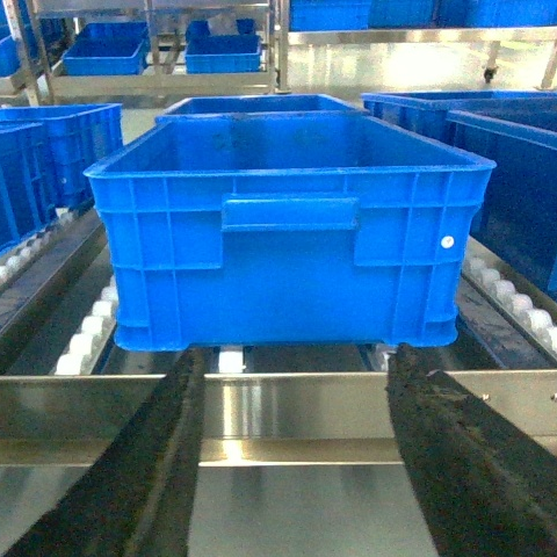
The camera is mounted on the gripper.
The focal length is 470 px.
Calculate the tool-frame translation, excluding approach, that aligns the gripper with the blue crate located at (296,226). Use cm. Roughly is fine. Shift 3 cm right and 7 cm down.
